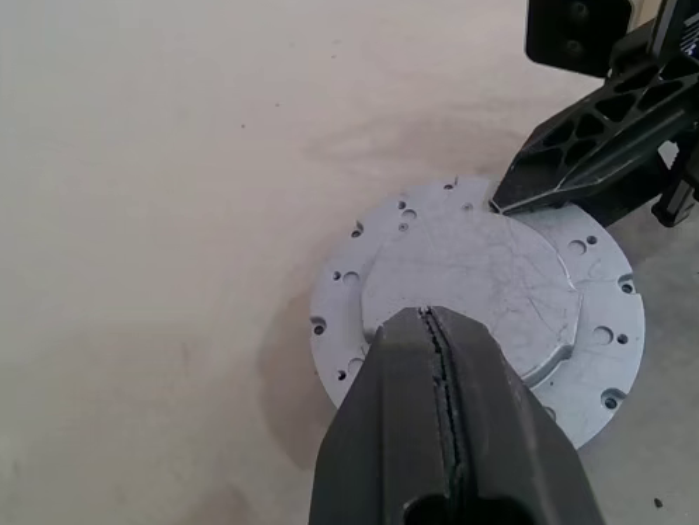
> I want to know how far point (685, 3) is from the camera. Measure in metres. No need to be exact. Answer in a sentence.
The estimated depth of point (685, 3) from the camera is 0.15 metres.
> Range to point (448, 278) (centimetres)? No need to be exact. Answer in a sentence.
Measured from the camera, point (448, 278) is 14 centimetres away.
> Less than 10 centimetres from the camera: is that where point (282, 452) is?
No
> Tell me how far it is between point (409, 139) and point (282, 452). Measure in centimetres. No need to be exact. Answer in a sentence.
The segment joining point (409, 139) and point (282, 452) has a length of 16 centimetres.
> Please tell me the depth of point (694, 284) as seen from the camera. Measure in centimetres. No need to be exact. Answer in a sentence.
Along the camera's viewing axis, point (694, 284) is 20 centimetres out.
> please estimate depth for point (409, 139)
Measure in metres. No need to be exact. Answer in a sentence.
From where the picture was taken, point (409, 139) is about 0.26 metres away.
